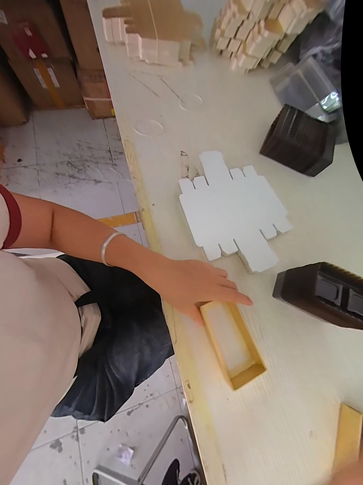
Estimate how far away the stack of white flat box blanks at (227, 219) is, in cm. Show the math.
Edge pixels: (213, 150), (213, 260)
True span ~ 20.6 cm
Span in the image = 260 - 150 = 110 px
Focal length ~ 180 px
Distance from the camera = focal length * true span / span in the image = 180 * 20.6 / 110 = 33.7 cm
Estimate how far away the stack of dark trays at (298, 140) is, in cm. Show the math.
Edge pixels: (266, 134), (333, 161)
True span ~ 16.0 cm
Span in the image = sqrt((333 - 266)**2 + (161 - 134)**2) = 72 px
Distance from the camera = focal length * true span / span in the image = 180 * 16.0 / 72 = 40.0 cm
